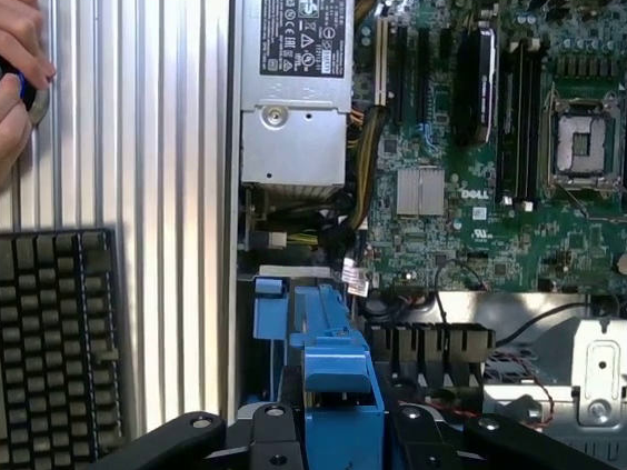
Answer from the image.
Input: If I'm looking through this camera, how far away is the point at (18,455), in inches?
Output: About 15.5 inches.
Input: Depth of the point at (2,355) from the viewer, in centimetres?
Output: About 39.4 centimetres.
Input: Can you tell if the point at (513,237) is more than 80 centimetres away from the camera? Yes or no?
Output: No.
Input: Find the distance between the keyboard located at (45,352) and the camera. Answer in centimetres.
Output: About 39.6 centimetres.
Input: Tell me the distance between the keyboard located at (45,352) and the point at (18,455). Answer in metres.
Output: About 0.101 metres.
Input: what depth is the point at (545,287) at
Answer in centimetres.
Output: About 42.0 centimetres.
